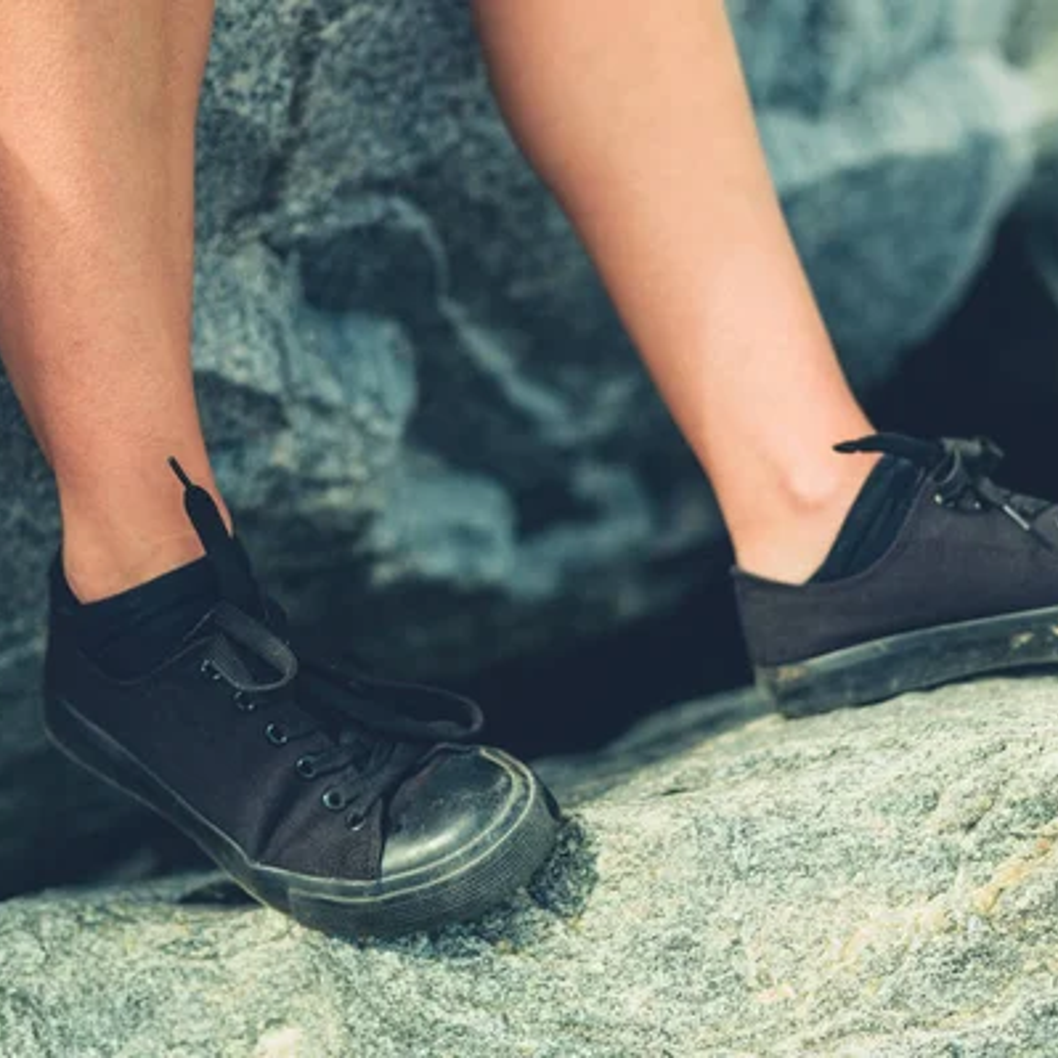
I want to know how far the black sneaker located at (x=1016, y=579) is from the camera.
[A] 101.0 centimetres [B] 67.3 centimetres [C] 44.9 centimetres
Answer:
[A]
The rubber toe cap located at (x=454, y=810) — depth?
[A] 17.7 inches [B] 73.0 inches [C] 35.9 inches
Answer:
[C]
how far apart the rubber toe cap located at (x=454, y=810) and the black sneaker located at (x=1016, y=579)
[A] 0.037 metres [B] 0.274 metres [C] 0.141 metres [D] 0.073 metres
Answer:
[B]
